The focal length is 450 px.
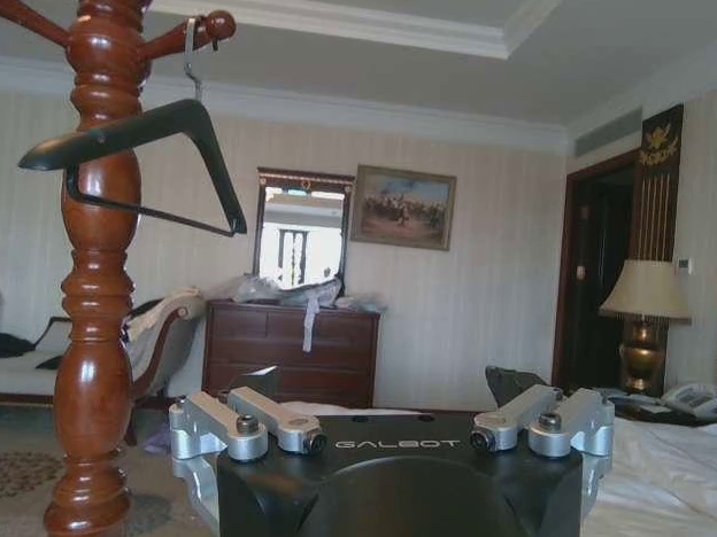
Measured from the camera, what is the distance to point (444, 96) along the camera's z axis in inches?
135.16

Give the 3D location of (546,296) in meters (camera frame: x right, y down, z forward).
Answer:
(1.595, 0.238, 3.824)

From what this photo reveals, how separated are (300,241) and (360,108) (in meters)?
1.186

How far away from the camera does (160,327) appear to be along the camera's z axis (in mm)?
2734

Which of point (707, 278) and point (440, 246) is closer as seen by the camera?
point (707, 278)

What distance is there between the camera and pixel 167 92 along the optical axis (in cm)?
345.7

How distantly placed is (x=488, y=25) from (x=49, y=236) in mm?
3414

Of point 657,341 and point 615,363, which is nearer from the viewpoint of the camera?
point 657,341

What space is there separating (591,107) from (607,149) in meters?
0.371

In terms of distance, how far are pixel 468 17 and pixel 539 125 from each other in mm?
1522

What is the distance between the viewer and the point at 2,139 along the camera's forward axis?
11.063 feet

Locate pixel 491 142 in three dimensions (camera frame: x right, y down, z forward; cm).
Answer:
(111.3, -105.5, 378.7)

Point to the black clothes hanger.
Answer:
(138, 163)

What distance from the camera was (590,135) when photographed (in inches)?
139.08

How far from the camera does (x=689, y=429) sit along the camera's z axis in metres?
1.602

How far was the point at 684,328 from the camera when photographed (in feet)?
8.199

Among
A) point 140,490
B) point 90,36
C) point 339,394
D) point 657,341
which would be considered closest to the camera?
point 90,36

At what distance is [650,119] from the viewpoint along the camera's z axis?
2852 millimetres
